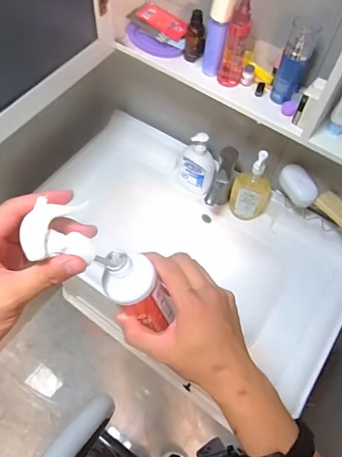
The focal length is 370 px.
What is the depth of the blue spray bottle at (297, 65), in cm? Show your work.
Endpoints: (309, 17), (281, 104)
Actual span ≈ 16.4 cm
Apparent span = sqrt((309 - 281)^2 + (104 - 17)^2) = 91 px
Depth = focal length * actual span / apparent span = 370 * 16.4 / 91 = 66.7 cm
